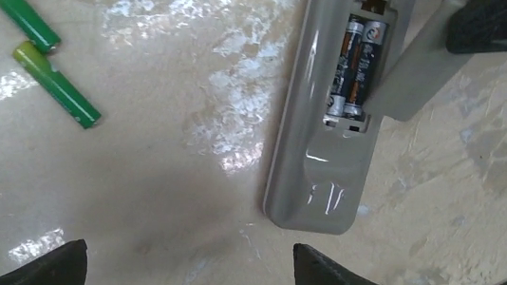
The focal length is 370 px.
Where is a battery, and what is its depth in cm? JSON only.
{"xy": [347, 61], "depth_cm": 16.8}
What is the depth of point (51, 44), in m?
0.155
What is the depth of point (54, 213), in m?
0.180
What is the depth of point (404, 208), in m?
0.218
